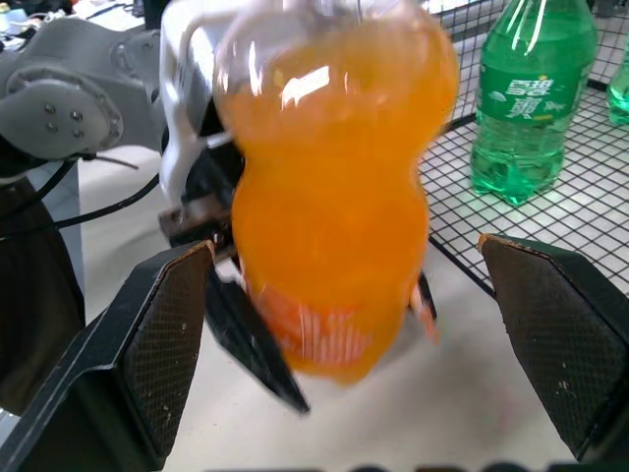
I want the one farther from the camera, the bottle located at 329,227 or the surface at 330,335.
The surface at 330,335
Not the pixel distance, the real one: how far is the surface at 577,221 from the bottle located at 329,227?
9.3 inches
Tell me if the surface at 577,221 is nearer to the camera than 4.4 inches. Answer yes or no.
No
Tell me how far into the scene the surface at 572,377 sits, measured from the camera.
2.7 inches
